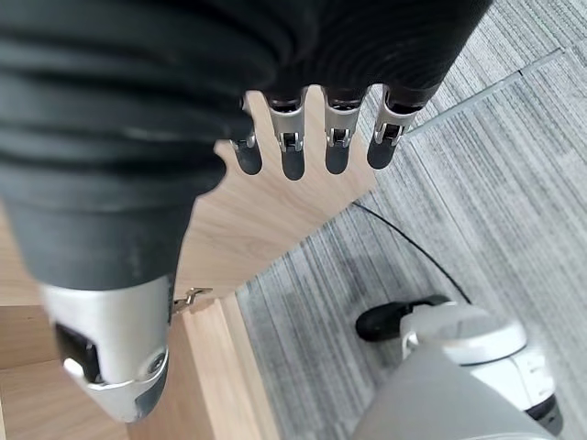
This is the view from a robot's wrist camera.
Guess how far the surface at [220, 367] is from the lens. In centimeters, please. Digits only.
62.2

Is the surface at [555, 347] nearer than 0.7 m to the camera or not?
yes

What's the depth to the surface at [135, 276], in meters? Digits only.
0.064

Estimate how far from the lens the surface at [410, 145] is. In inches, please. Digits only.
23.8

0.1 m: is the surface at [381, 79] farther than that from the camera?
no

